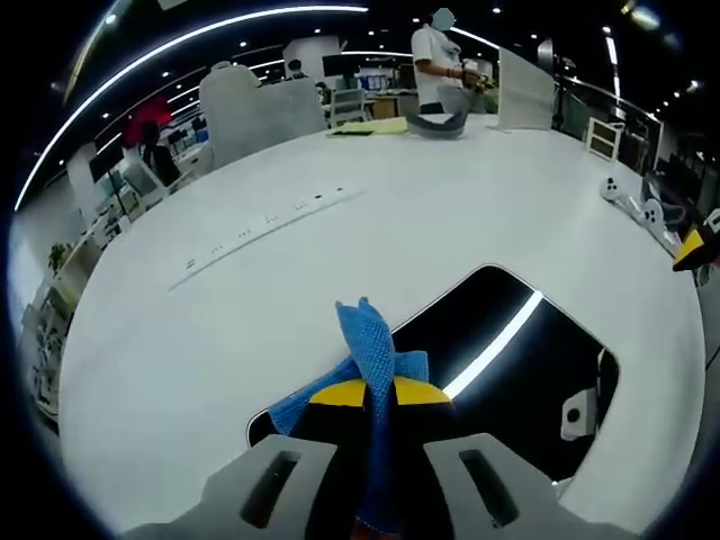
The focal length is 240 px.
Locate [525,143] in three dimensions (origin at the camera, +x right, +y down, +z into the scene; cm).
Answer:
(49.2, -42.3, 55.8)

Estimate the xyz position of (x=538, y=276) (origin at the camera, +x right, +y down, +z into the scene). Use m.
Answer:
(0.151, 0.001, 0.178)

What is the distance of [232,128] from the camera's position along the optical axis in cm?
63.1

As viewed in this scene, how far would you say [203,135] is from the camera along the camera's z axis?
365.0cm

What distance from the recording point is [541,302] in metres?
0.153

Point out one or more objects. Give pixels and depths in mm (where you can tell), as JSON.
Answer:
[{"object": "blue cleaning cloth", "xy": [371, 344], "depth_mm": 115}, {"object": "white bench", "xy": [225, 338], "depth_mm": 164}, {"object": "mirror", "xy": [506, 371]}]

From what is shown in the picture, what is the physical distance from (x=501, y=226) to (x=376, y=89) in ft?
19.859

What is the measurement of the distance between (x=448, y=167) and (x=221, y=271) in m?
0.384

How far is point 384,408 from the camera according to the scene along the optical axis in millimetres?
89

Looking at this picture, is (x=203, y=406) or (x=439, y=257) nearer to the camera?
(x=203, y=406)

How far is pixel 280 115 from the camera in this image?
0.708 meters

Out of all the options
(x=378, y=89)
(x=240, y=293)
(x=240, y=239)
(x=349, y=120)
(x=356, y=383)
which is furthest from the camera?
(x=378, y=89)

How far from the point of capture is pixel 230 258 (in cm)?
24.1

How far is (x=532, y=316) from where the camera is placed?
145mm

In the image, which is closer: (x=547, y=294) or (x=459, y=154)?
(x=547, y=294)

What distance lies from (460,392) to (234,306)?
192 millimetres

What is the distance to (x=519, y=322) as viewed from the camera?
144 millimetres

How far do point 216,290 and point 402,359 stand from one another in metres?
0.194
